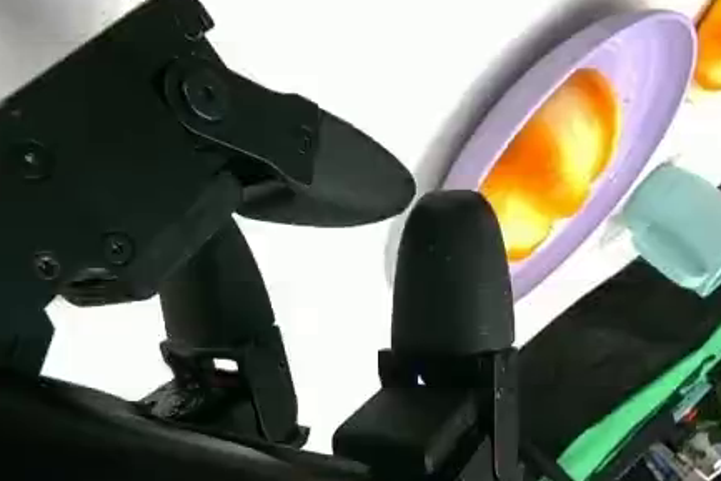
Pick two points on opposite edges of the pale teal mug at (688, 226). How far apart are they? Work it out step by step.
Real size ≈ 8.2 cm
Edge pixels: (657, 270), (717, 188)
Size in the image = sqrt((717 - 657)^2 + (270 - 188)^2) = 102 px
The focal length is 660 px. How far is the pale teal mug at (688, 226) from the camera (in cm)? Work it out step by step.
Depth = focal length * real size / size in the image = 660 * 8.2 / 102 = 53.1 cm
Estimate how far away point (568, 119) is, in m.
0.271
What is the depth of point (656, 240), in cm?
52.5
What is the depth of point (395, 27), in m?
0.209
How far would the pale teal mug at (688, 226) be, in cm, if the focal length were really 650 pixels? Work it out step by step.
Depth = focal length * real size / size in the image = 650 * 8.2 / 102 = 52.3 cm
